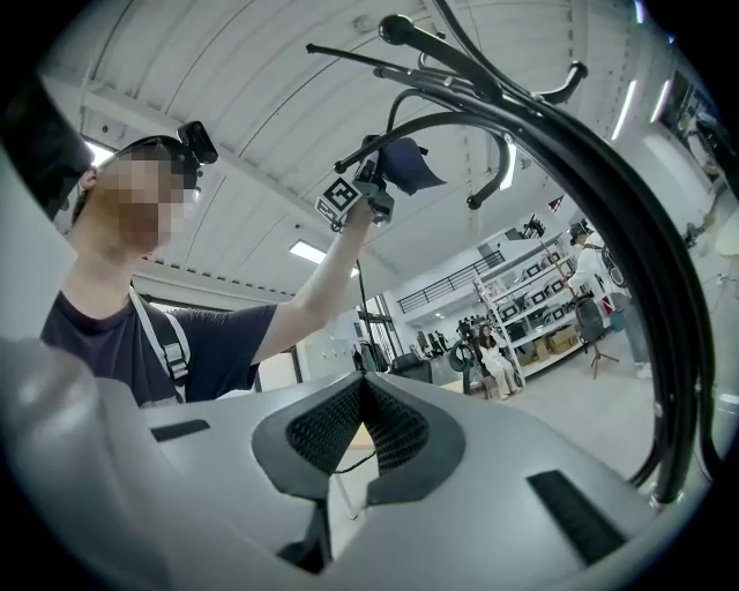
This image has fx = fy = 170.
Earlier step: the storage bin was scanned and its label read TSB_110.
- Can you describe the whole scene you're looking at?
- I'm in a bright indoor workspace, seen through a round fisheye view, with my gripper jaws at the bottom. A person in a dark T-shirt on the left is raising a device with a black-and-white square marker, near a stand with curved black arms. Farther back there are other people and a stocked set of shelves.
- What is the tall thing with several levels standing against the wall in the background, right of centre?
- It is a shelving rack holding boxes and other items.
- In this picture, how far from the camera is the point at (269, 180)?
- It's roughly 1.23 meters from the lens.
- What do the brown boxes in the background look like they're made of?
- Cardboard
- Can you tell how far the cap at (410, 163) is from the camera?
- Approximately 0.32 meters.
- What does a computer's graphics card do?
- It processes and produces the images shown on the computer's display.
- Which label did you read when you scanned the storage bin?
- TSB_110
